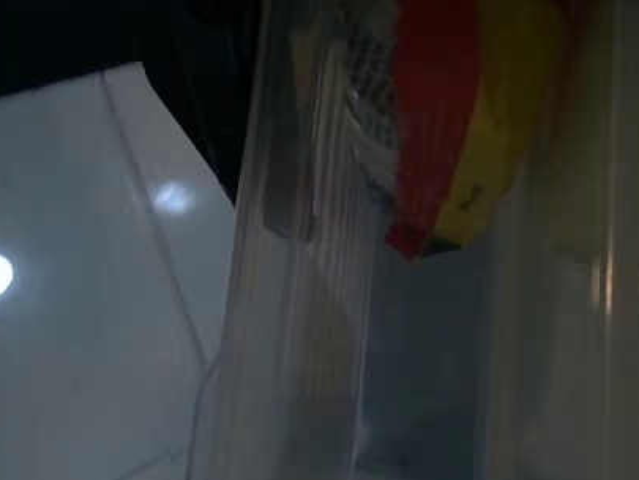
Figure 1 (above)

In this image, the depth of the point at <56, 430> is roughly 83.5 cm.
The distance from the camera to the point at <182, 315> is 88.5 cm.
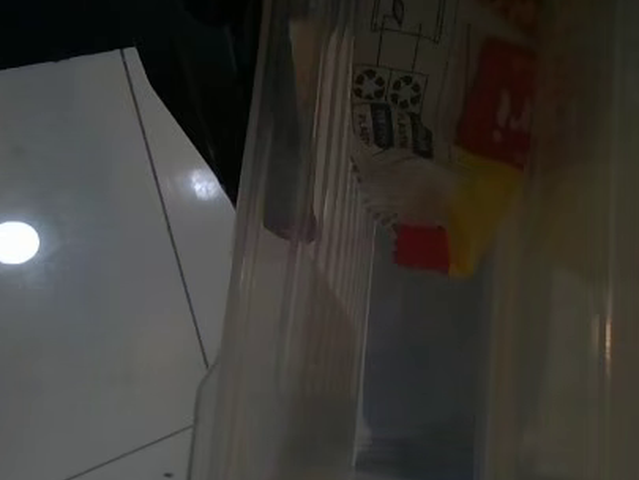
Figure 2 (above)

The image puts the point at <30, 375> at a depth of 81.1 cm.
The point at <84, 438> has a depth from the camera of 86.8 cm.
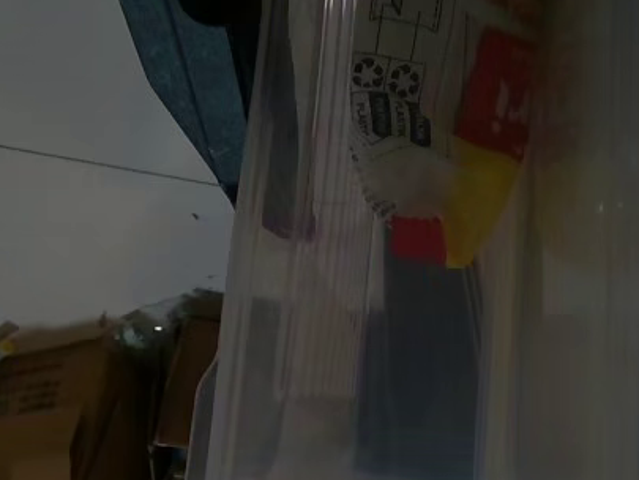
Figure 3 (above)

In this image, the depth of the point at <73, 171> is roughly 99.7 cm.
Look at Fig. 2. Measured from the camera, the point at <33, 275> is 76.9 cm away.
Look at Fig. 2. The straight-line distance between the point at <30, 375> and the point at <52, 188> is 24.6 cm.
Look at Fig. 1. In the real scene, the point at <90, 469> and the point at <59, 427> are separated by 8.5 cm, point to point.
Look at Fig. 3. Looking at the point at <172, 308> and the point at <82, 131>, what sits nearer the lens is the point at <82, 131>.
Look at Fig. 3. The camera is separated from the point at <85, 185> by 101.3 cm.
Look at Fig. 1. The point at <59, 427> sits 83.5 cm from the camera.
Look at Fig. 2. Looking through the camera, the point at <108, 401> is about 86.9 cm away.
